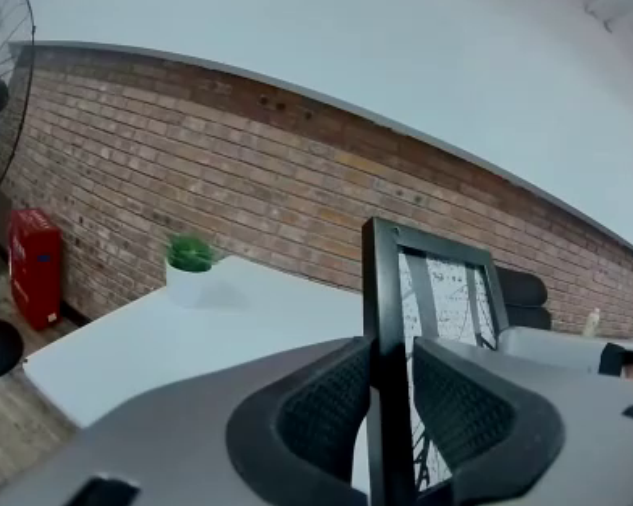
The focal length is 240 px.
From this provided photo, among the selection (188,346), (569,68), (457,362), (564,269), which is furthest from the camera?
(564,269)

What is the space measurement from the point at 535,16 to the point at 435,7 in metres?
0.580

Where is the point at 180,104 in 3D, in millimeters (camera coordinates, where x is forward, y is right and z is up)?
(909, -611, 587)

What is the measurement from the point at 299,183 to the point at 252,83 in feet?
1.508

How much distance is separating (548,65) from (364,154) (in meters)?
1.000

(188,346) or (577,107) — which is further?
(577,107)

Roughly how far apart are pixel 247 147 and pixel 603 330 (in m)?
2.462

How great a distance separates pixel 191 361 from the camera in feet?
1.415

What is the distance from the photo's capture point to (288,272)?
99.7 cm

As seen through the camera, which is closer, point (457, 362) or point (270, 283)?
point (457, 362)

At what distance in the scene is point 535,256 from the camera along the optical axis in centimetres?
89.9

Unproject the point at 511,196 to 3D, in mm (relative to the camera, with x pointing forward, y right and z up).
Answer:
(852, 873, 241)

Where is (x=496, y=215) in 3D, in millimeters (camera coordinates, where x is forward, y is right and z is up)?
(879, 792, 149)

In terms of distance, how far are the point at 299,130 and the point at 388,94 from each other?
1.197 feet

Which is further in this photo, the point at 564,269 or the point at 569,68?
the point at 564,269

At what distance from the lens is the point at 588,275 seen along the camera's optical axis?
35.07 inches

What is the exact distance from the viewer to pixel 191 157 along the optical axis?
37.29 inches

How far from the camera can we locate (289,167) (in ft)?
3.013

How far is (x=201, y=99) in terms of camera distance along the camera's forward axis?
89.8 centimetres

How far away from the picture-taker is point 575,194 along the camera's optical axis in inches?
27.28

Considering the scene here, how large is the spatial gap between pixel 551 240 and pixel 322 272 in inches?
45.88

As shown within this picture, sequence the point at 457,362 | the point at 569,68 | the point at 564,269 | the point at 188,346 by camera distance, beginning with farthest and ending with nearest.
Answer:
1. the point at 564,269
2. the point at 569,68
3. the point at 188,346
4. the point at 457,362

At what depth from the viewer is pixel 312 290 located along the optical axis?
0.901 m
